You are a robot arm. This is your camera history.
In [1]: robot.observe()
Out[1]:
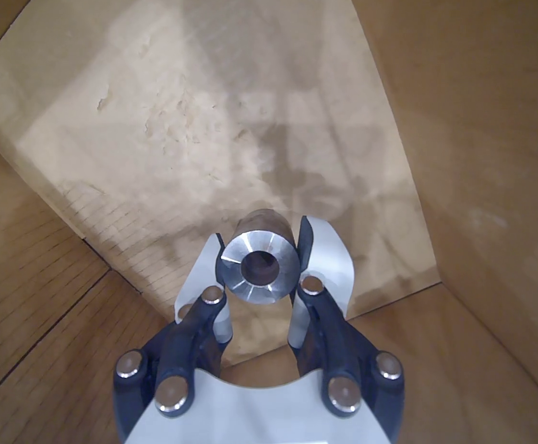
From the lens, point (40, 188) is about 15.3 centimeters away.
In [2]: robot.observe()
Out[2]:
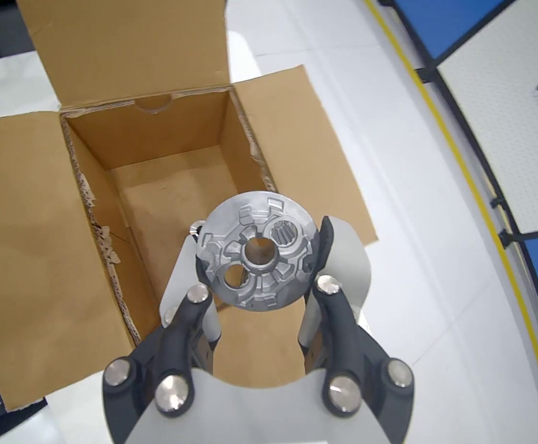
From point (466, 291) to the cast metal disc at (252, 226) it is 194.6 centimeters.
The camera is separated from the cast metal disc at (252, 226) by 11.4 centimeters.
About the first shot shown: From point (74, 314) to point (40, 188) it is 8.9 centimeters.
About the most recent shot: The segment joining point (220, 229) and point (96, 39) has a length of 28.7 centimeters.
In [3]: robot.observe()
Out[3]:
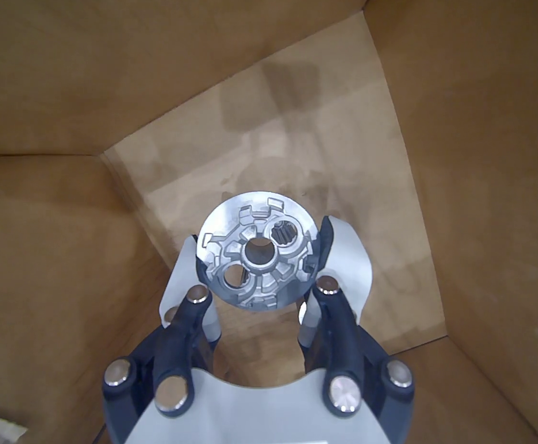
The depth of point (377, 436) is 5.0 centimeters.
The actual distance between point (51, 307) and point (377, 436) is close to 16.4 centimeters.
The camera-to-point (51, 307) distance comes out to 12.4 centimeters.
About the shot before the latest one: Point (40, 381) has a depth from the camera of 20.3 centimeters.
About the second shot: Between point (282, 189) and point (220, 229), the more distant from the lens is point (282, 189).
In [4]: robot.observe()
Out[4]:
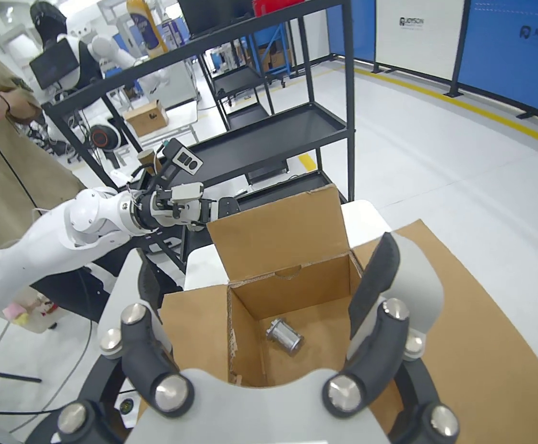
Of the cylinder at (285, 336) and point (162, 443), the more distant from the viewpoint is the cylinder at (285, 336).
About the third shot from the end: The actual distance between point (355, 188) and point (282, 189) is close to 11.4 centimeters.
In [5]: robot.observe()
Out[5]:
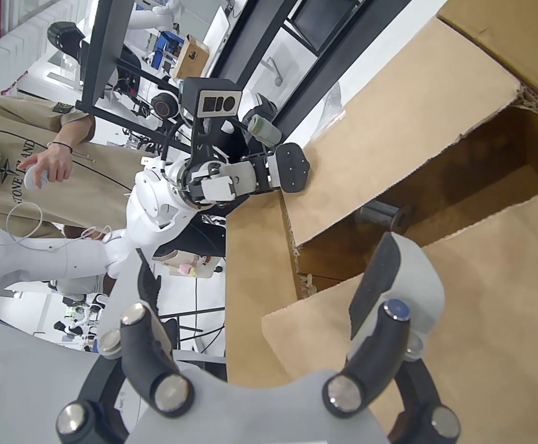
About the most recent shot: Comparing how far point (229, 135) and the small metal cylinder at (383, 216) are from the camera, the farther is point (229, 135).
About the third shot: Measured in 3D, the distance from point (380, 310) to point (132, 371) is 21.4 centimeters.
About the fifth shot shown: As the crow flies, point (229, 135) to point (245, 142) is 10.3 centimeters.
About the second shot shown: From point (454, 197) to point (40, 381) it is 213.2 centimeters.
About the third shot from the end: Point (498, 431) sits 13.7 centimeters from the camera.
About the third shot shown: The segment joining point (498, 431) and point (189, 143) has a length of 30.4 centimeters.
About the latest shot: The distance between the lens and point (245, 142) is 130.4 centimeters.
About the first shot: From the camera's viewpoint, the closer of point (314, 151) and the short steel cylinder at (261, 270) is the short steel cylinder at (261, 270).
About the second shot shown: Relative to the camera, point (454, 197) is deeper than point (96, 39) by 137.8 centimeters.
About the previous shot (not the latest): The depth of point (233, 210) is 40.5 centimeters.
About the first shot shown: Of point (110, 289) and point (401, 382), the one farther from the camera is point (110, 289).
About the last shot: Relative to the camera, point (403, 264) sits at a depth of 7.8 centimeters.
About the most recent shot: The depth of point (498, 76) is 13.9 centimeters.
